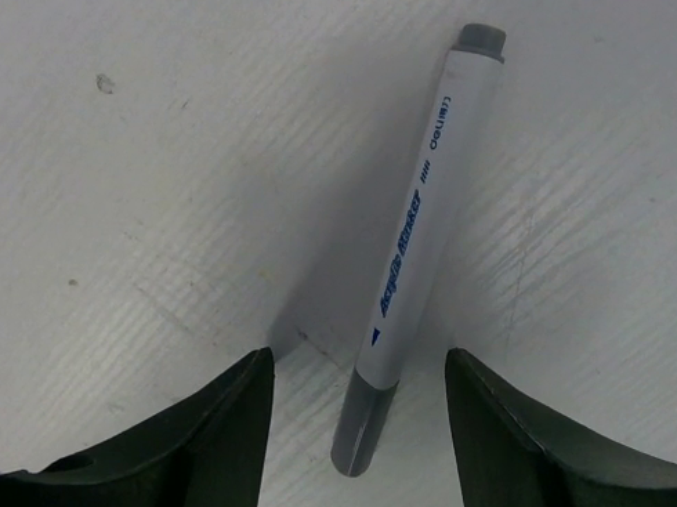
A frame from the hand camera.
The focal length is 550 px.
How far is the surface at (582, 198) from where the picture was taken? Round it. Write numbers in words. Fourteen centimetres
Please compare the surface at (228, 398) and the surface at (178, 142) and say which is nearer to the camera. The surface at (228, 398)
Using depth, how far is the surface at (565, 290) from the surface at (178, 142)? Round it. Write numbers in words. Eleven centimetres
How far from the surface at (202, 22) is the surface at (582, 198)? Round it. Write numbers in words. Ten centimetres
